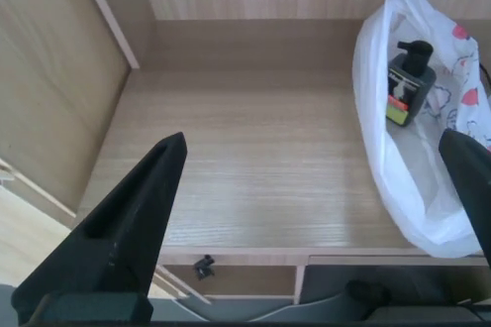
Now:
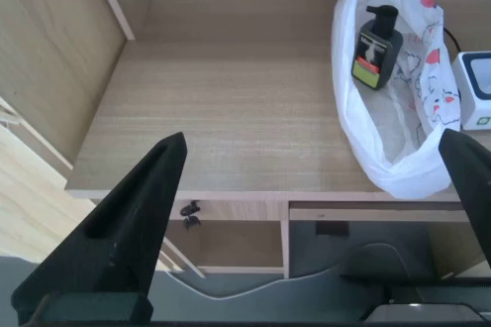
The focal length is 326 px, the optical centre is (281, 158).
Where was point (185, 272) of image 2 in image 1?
[190, 298]
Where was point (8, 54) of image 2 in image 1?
[2, 104]
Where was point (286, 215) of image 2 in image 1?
[304, 261]
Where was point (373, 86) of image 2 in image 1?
[400, 123]
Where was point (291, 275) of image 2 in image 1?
[301, 302]
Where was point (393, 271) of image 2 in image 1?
[407, 295]
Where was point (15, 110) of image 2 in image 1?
[10, 165]
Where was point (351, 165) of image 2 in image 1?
[380, 216]
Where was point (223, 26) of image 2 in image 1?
[234, 52]
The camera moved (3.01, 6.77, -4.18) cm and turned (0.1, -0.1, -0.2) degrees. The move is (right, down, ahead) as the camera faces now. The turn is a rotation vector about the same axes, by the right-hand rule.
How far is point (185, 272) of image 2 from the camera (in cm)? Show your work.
Same point in image 1: (190, 298)
Lens distortion: small
Corrected for the turn = (190, 298) rotated by (-0.1, 0.1, 0.2) degrees = (190, 298)
Disparity in y = 298 - 272 = 26 px
Pixels from centre = 298 - 158 = 140 px
Depth = (focal length * move down - pixels from centre * move ahead) / disparity = (326 * 6.77 - 140 * (-4.18)) / 26 = (2207.02 - (-585.2)) / 26 = 2792.22 / 26 = 107.4 cm
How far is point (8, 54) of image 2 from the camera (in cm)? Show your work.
Same point in image 1: (2, 104)
Lens distortion: too large to triangulate
Estimated depth ~ 39.1 cm
